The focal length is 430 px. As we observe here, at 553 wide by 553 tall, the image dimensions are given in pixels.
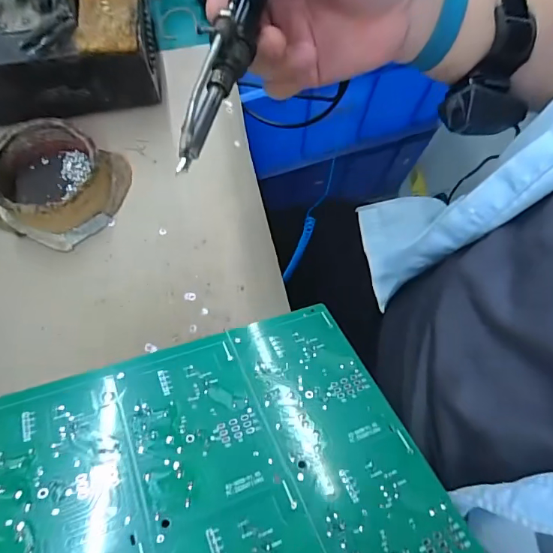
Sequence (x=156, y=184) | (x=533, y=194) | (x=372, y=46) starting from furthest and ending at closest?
1. (x=156, y=184)
2. (x=372, y=46)
3. (x=533, y=194)

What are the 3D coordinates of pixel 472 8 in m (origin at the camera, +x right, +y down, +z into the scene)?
(0.138, -0.189, 0.309)

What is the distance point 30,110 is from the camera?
0.365 m

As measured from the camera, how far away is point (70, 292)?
0.335 metres

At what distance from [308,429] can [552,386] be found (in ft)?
0.507

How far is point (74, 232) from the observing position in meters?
0.343

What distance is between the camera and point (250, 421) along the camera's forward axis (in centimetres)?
16.4

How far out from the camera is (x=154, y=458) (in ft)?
0.491

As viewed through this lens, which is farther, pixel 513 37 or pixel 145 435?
pixel 513 37

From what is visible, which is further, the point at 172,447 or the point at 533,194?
the point at 533,194

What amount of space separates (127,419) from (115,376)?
20 mm

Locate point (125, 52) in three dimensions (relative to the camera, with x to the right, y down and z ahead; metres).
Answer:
(-0.113, -0.167, 0.320)

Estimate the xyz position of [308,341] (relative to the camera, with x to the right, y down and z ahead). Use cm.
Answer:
(1.4, 2.9, 19.3)

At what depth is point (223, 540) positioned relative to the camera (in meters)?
0.135

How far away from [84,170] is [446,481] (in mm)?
366

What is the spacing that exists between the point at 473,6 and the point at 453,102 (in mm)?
63

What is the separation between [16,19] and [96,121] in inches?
3.45

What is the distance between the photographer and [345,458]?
158 mm

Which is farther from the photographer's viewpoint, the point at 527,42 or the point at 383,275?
the point at 383,275

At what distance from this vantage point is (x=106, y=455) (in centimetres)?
14.8

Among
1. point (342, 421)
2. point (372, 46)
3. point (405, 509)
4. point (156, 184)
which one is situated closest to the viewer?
point (405, 509)

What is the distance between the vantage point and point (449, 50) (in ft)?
1.048
